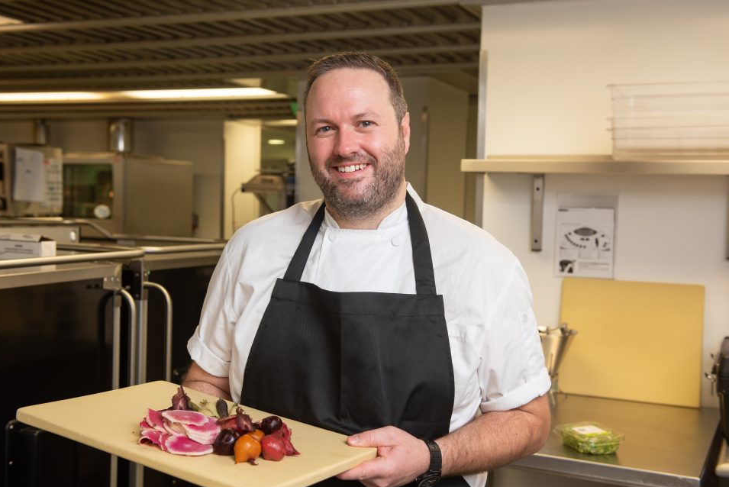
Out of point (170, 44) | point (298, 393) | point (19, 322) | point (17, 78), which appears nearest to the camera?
point (298, 393)

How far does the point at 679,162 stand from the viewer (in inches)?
89.7

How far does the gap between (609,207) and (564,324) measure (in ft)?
1.33

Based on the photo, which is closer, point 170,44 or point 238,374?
point 238,374

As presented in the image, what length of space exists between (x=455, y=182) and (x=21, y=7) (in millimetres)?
2544

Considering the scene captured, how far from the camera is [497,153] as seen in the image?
276 centimetres

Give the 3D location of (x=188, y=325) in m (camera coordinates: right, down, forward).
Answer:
(-0.66, 0.31, 3.09)

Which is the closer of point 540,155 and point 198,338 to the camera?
point 198,338

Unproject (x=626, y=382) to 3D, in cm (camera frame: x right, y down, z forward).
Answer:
(83, 44, 261)

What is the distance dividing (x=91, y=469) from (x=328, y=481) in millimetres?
1277

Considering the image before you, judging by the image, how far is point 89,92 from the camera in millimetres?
5395

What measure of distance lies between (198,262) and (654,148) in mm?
1703

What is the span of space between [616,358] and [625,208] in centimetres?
48

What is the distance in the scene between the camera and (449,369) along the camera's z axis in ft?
5.04

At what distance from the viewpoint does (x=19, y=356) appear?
2190mm

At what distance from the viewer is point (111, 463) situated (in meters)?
2.52

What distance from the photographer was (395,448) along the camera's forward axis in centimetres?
133

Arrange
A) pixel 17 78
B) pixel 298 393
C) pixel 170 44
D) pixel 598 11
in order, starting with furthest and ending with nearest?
pixel 17 78
pixel 170 44
pixel 598 11
pixel 298 393

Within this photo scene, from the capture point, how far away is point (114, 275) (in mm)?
2547

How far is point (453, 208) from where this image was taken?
4862 mm

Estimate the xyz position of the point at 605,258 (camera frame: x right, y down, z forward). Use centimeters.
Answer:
(77, 5, 266)

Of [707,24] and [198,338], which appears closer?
[198,338]

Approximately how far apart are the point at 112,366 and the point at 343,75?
138cm
